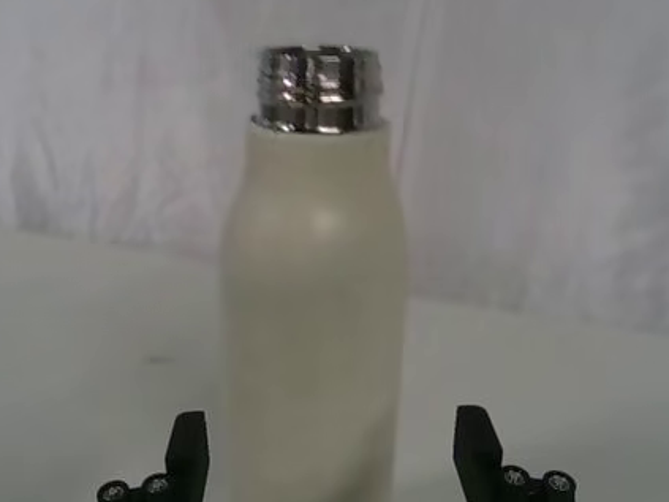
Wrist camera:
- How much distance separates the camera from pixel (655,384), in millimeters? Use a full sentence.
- Relative to the camera, pixel (655,384) sits at a depth of 445mm.
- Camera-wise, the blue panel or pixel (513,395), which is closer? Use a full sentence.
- I don't see a blue panel.
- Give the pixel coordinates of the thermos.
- (317,328)
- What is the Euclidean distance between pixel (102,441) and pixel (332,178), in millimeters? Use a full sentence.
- Measured in 3D, the distance from pixel (102,441) to pixel (332,178) is 272mm.
